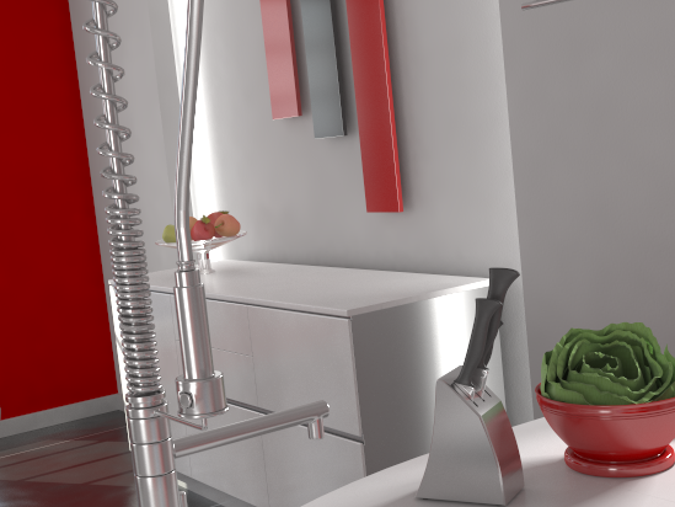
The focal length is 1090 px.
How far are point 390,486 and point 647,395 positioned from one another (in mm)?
395

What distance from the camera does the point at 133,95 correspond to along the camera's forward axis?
5.38 metres

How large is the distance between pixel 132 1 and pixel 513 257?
99.9 inches

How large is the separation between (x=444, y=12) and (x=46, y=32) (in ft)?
9.25

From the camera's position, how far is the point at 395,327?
344 centimetres

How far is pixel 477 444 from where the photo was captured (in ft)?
5.01

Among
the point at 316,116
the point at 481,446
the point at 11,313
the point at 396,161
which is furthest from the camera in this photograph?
the point at 11,313

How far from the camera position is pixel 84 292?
5.97m

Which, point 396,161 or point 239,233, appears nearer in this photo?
point 396,161

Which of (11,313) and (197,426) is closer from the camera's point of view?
(197,426)

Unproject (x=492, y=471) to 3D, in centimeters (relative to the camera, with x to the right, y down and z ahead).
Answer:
(21, 30, 152)

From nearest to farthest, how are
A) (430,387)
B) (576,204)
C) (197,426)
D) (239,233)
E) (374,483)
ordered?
(197,426)
(374,483)
(576,204)
(430,387)
(239,233)

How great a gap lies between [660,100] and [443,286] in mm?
1017

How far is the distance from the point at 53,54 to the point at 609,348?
15.5 feet

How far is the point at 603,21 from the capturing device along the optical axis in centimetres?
299

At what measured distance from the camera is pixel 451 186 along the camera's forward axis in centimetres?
389

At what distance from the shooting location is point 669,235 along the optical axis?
9.57 feet

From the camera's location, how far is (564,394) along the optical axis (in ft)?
5.29

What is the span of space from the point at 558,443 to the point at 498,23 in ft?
6.84

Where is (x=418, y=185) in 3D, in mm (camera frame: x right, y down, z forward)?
(295, -250, 4033)

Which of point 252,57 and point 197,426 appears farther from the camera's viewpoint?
point 252,57

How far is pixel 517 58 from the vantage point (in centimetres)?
326

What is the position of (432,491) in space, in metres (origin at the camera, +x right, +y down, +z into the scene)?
(0.13, 0.34, 1.57)
